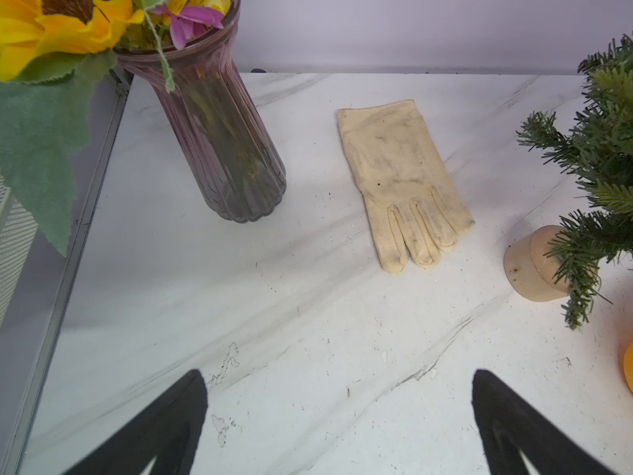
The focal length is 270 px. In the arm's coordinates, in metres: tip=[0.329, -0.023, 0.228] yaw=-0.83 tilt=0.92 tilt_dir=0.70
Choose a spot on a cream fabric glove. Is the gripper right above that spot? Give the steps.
Cream fabric glove: at (418, 215)
Where the gripper would land: (332, 375)
Error right in the picture ≈ 0.112 m
Error up in the picture ≈ 0.179 m
Picture right, in the arm's axes = (cos(yaw), sin(yaw)) = (cos(-0.83), sin(-0.83)) = (0.675, -0.738)
Picture up, in the arm's axes = (-sin(yaw), cos(yaw)) = (0.738, 0.675)
Move = error right × picture right + error up × picture up = 0.112 × (0.675, -0.738) + 0.179 × (0.738, 0.675) = (0.208, 0.038) m
New position = tip + move = (0.329, -0.023) + (0.208, 0.038) = (0.537, 0.015) m
Length of the move = √(0.208² + 0.038²) = 0.211 m
Lined up (within 0.02 m)? 0.211 ≥ 0.02, so no
